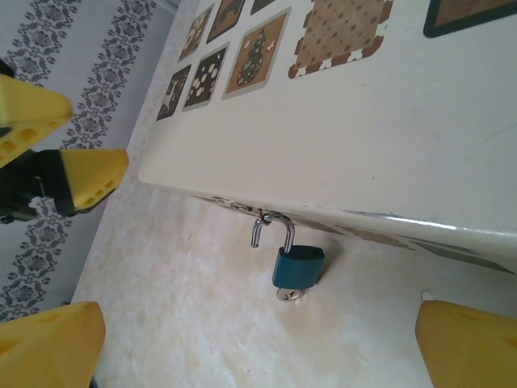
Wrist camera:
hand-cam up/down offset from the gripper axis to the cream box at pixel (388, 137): Up by 52 millimetres.
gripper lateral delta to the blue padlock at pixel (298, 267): Right by 21 millimetres.
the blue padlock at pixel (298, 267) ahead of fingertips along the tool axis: 67 millimetres.
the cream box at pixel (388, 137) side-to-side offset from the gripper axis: Right by 31 millimetres.
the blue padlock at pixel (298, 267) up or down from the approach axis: Down.
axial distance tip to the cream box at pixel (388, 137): 7 millimetres.
